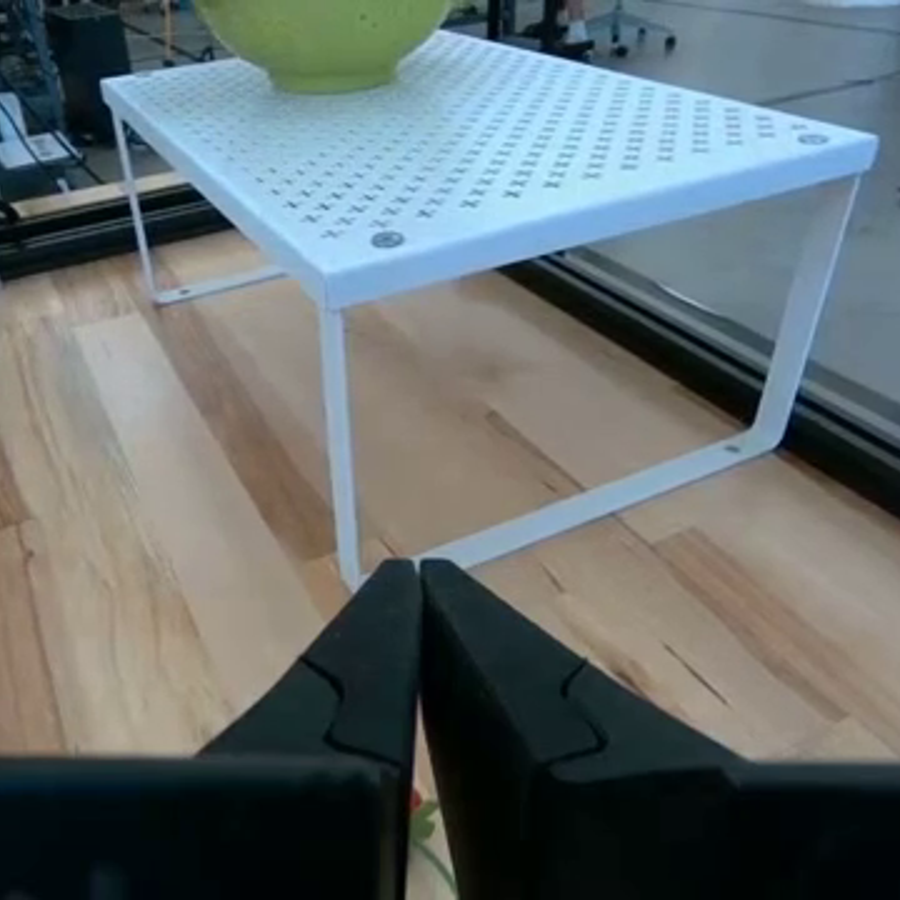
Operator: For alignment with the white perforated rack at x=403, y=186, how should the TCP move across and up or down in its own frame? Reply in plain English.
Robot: Aligning the claw with the white perforated rack at x=403, y=186 in the gripper's frame takes 9 mm to the right and 43 mm up.
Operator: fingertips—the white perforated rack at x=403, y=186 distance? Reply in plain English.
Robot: The gap from the gripper tips to the white perforated rack is around 201 mm.
